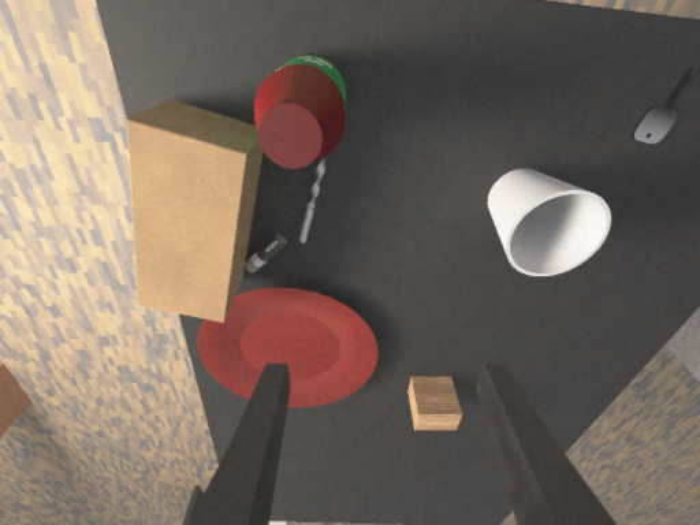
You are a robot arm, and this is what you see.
Operator: Order the box @ (192, 207) and the block @ (434, 404) by distance to the camera: which is closest? Reply in plain English.
Robot: Measured from the camera, the closer of the box @ (192, 207) and the block @ (434, 404) is the box.
Operator: Tell me if the bottle @ (297, 119) is farther away than the battery @ (265, 253).
Robot: no
Operator: Which has the larger depth value, the surface at (157, 429) or the key @ (661, 115)? Reply in plain English.
Robot: Checking the surface at (157, 429) against the key @ (661, 115), the farther from the camera turns out to be the surface at (157, 429).
Operator: Next: depth of the plate @ (294, 338) minus depth of the cup @ (548, 224). A rough figure will do. Reply in plain English.
Robot: The depth gap between the cup @ (548, 224) and the farther plate @ (294, 338) is 5 inches.
Operator: Which one is farther, camera-wise: the surface at (352, 55) or the surface at (662, 294)? Reply in plain English.
Robot: When the surface at (352, 55) and the surface at (662, 294) are compared by camera distance, the farther is the surface at (662, 294).
Operator: Seen from the camera, which is farther off, the surface at (460, 520) or the surface at (145, 194)? Reply in plain English.
Robot: Between the surface at (460, 520) and the surface at (145, 194), the greater distance from the camera belongs to the surface at (460, 520).
